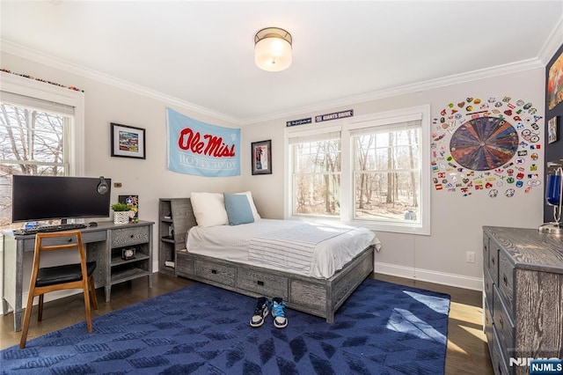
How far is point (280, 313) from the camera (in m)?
2.21
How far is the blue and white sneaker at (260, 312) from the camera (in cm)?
225.6
